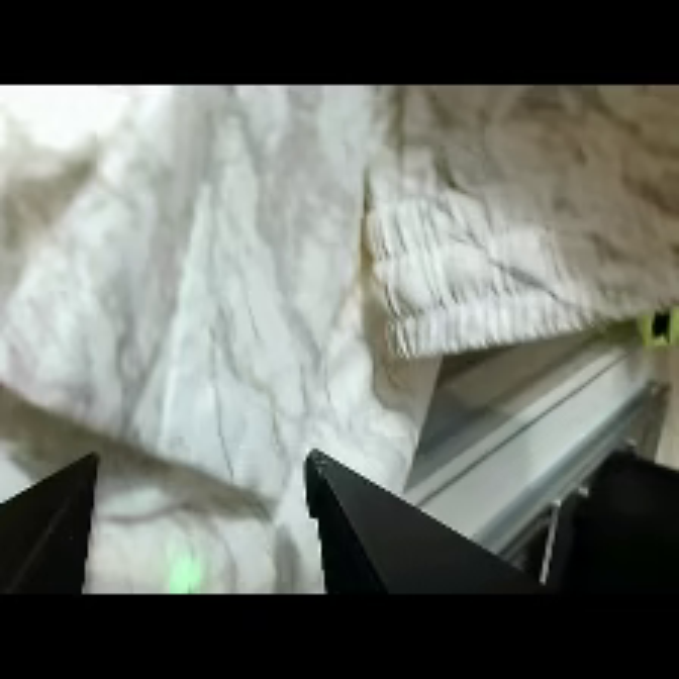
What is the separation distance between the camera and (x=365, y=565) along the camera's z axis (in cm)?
12.4

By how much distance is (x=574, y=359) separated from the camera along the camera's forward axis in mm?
482

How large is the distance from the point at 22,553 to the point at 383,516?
0.06m

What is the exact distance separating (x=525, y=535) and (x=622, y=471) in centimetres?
11.5

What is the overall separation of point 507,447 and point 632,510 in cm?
12.1

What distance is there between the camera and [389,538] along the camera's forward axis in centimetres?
11.9

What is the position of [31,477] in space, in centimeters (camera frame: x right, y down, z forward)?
(-6.6, 2.9, 17.0)

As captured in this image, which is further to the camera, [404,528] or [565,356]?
[565,356]

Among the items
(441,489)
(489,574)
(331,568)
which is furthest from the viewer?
(441,489)

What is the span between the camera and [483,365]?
39.3cm

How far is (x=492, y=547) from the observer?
40.7 centimetres

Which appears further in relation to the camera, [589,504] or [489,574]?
[589,504]

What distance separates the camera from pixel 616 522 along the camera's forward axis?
0.48 meters

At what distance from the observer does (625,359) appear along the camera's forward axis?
0.55 meters

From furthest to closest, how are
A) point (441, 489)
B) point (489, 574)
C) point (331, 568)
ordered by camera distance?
point (441, 489) > point (331, 568) > point (489, 574)

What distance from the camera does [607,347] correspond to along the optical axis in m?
0.52

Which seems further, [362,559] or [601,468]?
[601,468]

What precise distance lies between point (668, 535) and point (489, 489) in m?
0.14

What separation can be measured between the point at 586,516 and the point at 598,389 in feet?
0.31

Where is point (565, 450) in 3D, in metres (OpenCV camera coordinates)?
(0.172, 0.066, 0.496)

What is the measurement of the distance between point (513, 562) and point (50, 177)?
0.36 metres

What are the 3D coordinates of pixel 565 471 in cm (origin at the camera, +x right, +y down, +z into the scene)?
(16.6, 7.8, 47.9)

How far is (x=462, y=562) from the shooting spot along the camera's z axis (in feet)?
0.36
